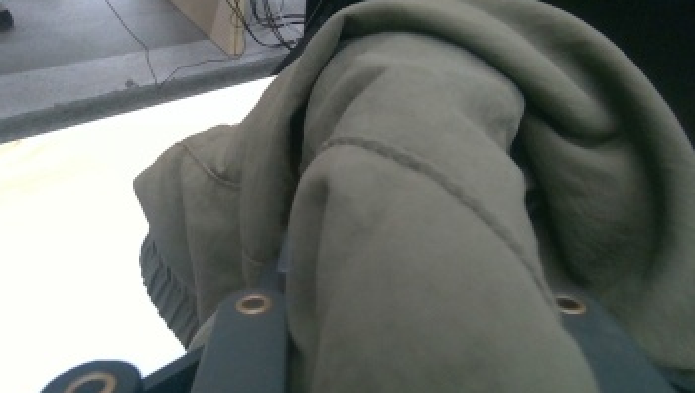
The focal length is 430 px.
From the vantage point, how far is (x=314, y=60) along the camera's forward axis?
0.11 m

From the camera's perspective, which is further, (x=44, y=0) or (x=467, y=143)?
(x=44, y=0)

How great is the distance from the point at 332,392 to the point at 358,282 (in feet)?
0.05

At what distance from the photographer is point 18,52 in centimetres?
139.1

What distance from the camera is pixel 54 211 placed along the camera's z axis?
305mm

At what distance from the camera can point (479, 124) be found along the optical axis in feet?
0.30

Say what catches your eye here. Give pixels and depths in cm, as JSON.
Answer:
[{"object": "cloth", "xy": [433, 231], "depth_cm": 6.5}]

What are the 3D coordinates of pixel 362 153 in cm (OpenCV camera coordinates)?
(0.3, -0.8, 7.8)

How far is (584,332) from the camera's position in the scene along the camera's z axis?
7.9cm

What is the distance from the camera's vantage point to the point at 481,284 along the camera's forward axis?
0.197 feet

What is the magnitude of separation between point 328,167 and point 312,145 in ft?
0.10

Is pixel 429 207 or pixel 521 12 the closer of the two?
pixel 429 207

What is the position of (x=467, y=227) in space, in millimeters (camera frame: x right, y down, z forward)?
(18, 5, 67)

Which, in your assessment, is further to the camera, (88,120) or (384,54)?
(88,120)

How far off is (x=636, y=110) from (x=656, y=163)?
0.53 inches

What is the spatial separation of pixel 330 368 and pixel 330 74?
0.231 ft

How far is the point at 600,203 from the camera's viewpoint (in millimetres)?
106

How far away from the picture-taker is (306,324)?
77 mm
